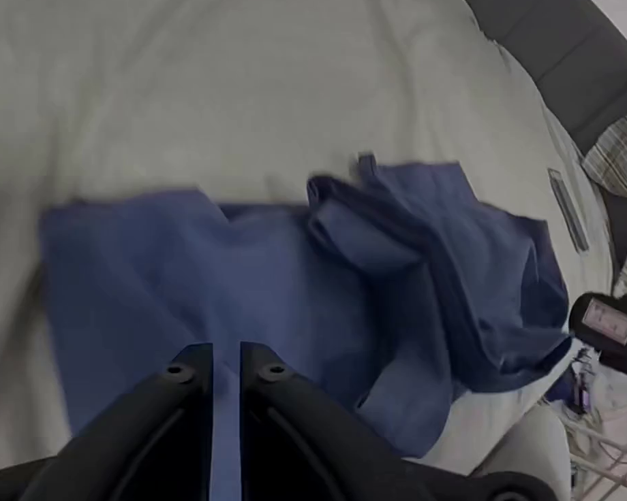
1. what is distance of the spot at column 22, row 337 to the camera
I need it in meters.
0.126 m
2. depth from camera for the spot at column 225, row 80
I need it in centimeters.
25.4 cm
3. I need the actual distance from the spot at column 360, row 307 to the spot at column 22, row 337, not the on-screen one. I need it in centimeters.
17.3 cm
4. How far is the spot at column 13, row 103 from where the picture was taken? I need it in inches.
5.9 in
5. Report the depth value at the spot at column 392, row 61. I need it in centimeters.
43.2 cm
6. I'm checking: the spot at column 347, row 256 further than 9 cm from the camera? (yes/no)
yes
